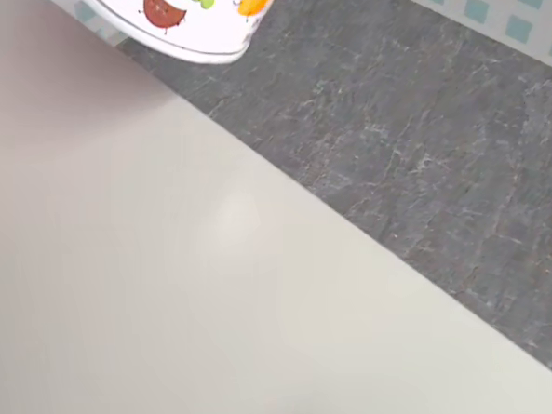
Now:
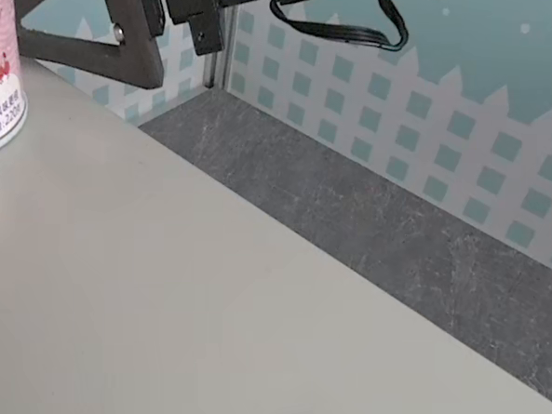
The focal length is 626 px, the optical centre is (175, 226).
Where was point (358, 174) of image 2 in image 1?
[429, 21]
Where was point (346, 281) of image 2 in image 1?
[258, 170]
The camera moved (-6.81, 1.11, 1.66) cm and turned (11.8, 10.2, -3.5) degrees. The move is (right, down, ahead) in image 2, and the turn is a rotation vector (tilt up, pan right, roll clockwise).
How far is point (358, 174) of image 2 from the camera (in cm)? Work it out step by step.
Match in image 1: (429, 21)
Lens distortion: small, but non-square pixels can throw off triangulation
Depth by eye ≈ 87.4 cm
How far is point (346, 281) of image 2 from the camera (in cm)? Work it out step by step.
Match in image 1: (258, 170)
Lens distortion: small
With the camera's turn undone = (258, 170) rotated by (-11.8, -10.2, 3.5) degrees = (145, 301)
Shift in x = 145 − 346 = -201 px
Pixels from centre = 145 − 175 = -30 px
Depth = (focal length × move right − pixels from centre × move ahead) / shift = (626 × (-6.81) − (-30) × 1.66) / (-201) = (-4263.06 − (-49.8)) / (-201) = -4213.26 / (-201) = 21.0 cm
